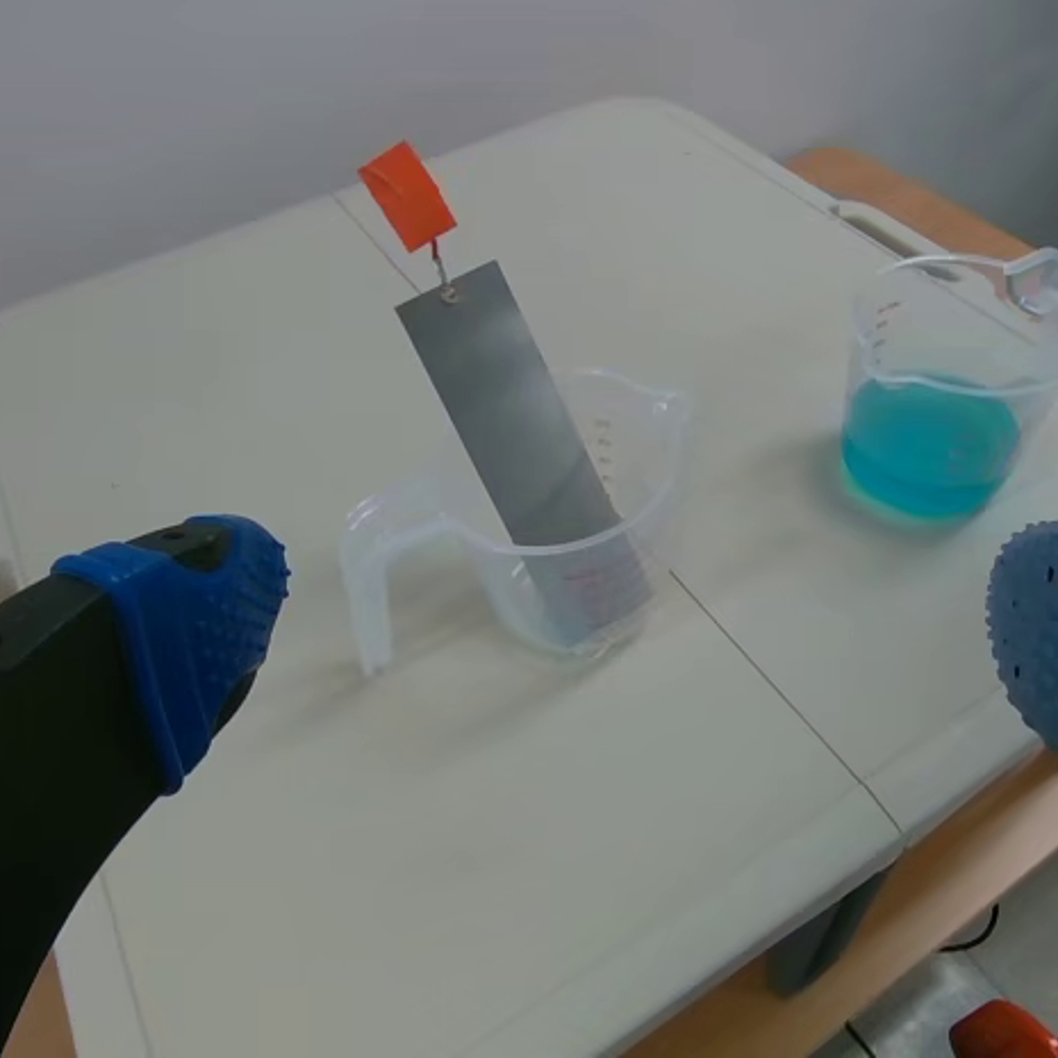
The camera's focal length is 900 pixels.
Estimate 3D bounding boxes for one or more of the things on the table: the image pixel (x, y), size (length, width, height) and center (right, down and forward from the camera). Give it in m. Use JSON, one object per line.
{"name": "clear plastic measuring cup", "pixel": [583, 597], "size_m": [0.139, 0.073, 0.088], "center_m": [-0.003, 0.010, 0.355]}

